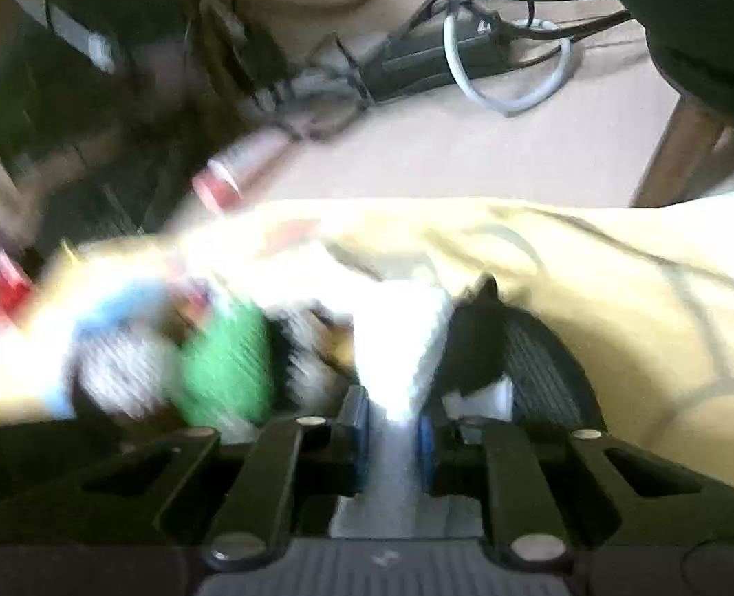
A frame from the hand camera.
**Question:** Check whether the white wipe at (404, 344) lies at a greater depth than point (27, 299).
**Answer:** Nope

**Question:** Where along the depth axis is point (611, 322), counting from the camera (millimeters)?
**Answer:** 175 mm

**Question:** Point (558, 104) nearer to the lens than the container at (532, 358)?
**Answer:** Nope

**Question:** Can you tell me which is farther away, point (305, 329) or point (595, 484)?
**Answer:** Point (305, 329)

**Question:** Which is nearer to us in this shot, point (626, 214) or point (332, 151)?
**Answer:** Point (626, 214)

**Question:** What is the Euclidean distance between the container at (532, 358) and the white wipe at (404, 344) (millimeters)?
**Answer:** 36 mm

